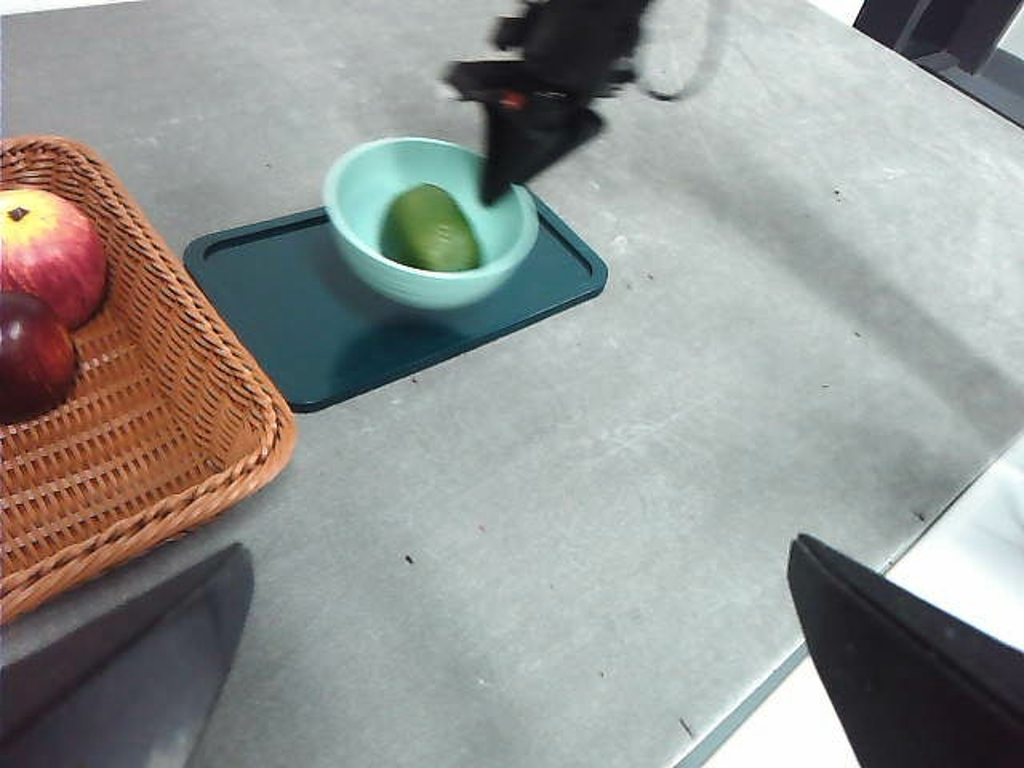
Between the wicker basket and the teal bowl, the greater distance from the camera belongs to the teal bowl.
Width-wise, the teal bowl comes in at 5 inches.
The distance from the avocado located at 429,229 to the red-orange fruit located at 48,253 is 8 inches.
